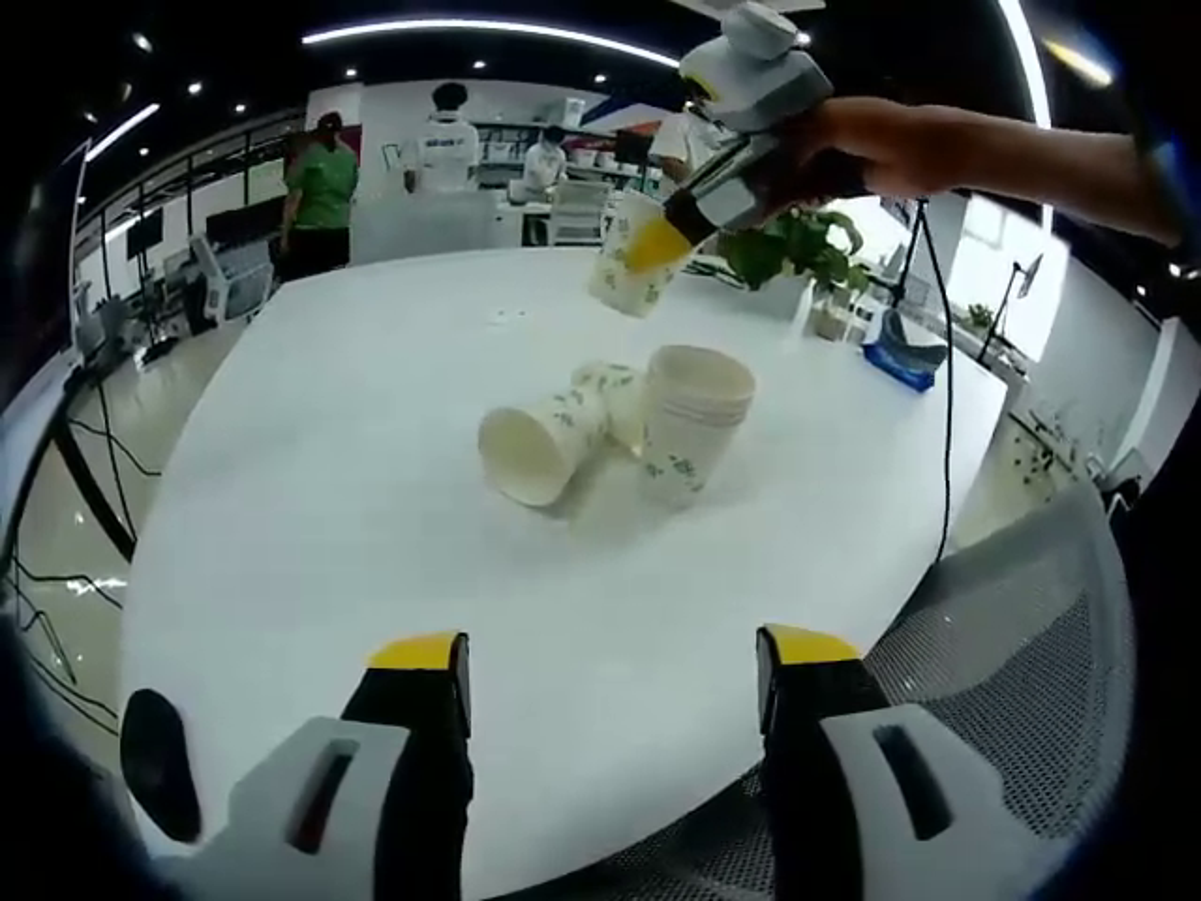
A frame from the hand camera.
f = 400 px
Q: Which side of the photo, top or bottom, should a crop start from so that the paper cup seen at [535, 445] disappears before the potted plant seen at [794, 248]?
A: bottom
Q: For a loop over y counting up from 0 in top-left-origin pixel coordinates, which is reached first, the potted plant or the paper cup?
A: the potted plant
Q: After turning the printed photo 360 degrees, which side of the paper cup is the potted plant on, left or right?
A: right
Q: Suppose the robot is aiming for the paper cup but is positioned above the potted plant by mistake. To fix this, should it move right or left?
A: left
